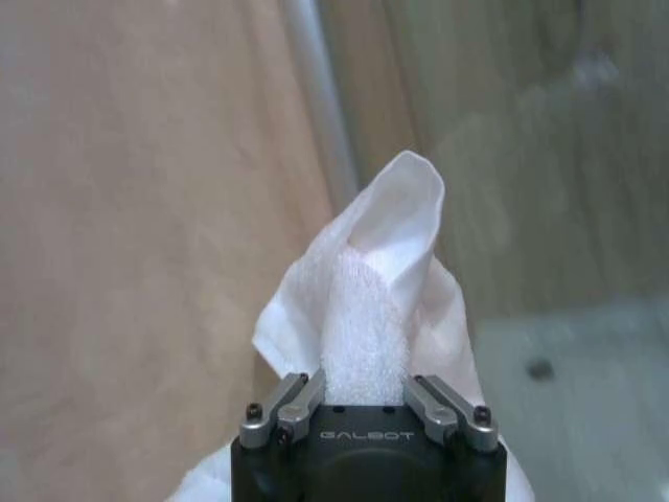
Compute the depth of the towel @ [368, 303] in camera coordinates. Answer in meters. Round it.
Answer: about 0.19 meters
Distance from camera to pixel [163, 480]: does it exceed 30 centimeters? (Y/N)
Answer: N
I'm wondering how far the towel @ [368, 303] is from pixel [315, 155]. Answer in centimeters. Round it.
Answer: about 26 centimeters
